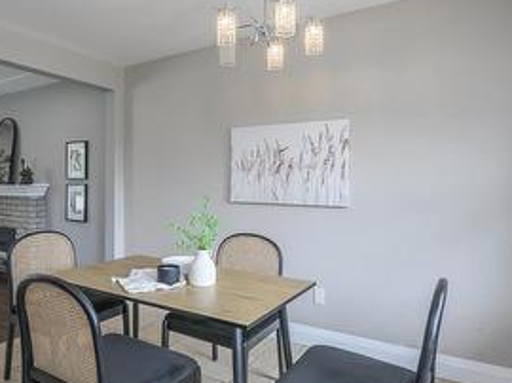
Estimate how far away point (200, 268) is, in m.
2.088
